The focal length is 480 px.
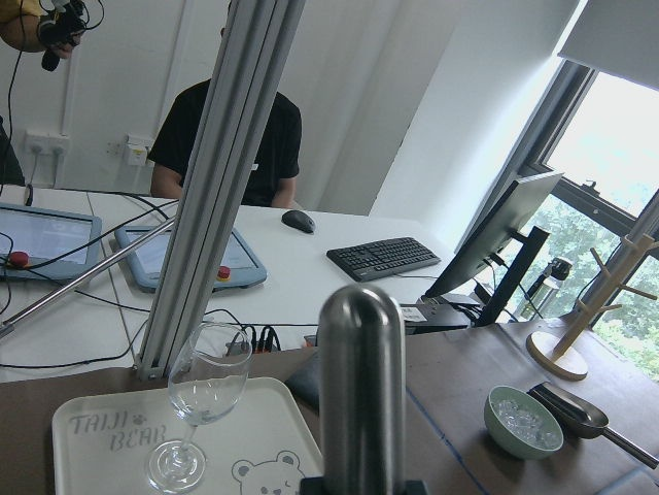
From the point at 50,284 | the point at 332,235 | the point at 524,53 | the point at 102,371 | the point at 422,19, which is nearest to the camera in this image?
the point at 102,371

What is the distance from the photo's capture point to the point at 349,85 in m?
2.482

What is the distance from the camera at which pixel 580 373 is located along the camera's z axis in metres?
1.087

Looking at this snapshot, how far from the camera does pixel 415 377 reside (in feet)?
2.865

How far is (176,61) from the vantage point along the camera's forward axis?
2.305 metres

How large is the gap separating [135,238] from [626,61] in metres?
2.309

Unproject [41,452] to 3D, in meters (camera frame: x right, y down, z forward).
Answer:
(-0.313, 0.219, 0.517)

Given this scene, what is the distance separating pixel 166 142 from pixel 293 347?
89.0cm

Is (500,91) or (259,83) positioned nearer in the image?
(259,83)

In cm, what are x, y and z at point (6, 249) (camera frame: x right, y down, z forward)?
(-59.6, -0.2, 88.0)

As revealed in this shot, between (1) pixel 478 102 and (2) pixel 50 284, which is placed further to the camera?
(1) pixel 478 102

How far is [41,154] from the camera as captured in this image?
7.302ft

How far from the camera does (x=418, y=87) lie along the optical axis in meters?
2.284

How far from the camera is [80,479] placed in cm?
50.7

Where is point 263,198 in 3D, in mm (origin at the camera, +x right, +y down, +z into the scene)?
(-239, -185, 1710)

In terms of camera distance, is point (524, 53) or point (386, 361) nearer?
point (386, 361)

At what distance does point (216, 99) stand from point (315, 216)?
1.103m

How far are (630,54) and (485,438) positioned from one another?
2172 mm

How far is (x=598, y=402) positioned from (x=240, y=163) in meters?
0.945

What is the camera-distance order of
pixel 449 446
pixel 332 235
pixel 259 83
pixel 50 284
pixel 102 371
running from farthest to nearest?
pixel 332 235 → pixel 50 284 → pixel 449 446 → pixel 102 371 → pixel 259 83

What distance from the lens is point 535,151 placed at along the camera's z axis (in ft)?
9.521

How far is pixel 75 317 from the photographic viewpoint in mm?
836

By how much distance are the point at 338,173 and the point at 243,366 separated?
2312 millimetres
